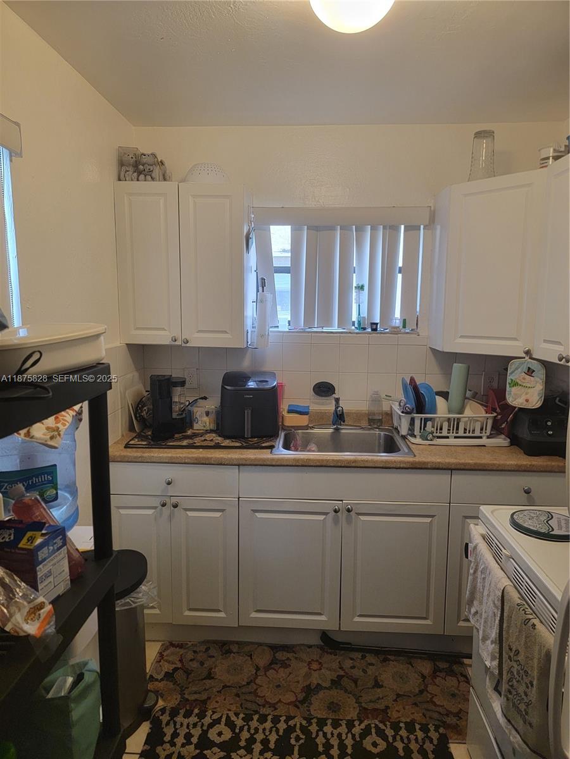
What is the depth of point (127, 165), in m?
2.460
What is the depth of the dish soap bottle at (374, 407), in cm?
279.7
